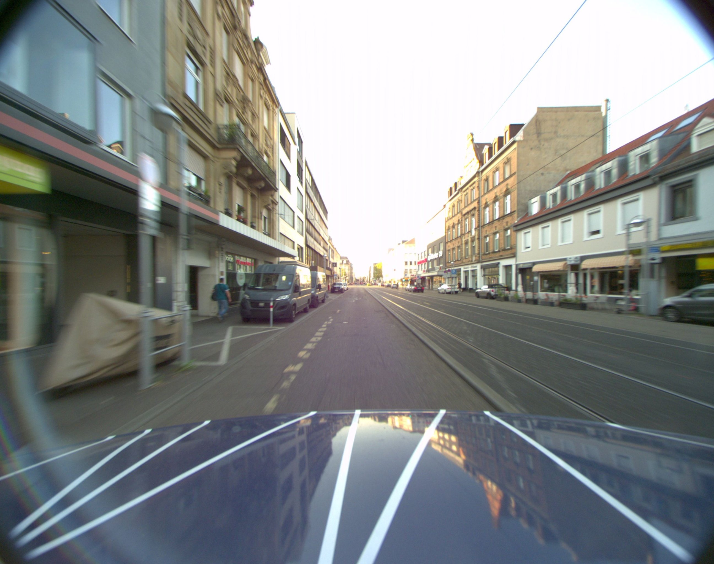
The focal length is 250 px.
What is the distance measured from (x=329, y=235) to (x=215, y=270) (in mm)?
49324

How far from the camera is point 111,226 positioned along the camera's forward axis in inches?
261

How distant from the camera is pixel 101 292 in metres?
8.31

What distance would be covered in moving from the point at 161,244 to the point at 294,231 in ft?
60.1

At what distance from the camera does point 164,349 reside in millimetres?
4273

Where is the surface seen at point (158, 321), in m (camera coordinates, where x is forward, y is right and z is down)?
(4.45, -3.55, 0.66)

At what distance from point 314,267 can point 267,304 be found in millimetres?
22854

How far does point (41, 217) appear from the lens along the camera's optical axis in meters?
5.17

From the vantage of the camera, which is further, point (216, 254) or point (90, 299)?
point (216, 254)

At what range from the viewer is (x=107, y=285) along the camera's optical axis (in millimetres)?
8292

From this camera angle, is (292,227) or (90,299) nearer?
(90,299)

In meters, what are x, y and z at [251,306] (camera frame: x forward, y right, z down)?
(9.35, -4.00, 0.80)

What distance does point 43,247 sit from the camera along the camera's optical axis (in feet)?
17.4

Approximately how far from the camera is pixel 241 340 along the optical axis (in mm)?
7427

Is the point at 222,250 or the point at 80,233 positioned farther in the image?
the point at 222,250

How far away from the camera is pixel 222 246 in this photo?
11677 mm

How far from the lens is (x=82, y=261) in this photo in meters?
8.27

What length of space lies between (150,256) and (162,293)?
4.00 ft

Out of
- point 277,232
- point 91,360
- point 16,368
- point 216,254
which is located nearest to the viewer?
point 91,360

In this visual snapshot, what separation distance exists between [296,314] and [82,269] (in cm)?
713

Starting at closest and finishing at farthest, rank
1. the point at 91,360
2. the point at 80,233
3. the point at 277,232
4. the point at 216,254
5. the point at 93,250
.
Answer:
the point at 91,360
the point at 80,233
the point at 93,250
the point at 216,254
the point at 277,232

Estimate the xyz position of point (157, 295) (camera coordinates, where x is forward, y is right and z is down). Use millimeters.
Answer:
(8055, -6445, 340)

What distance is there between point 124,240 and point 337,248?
206 feet
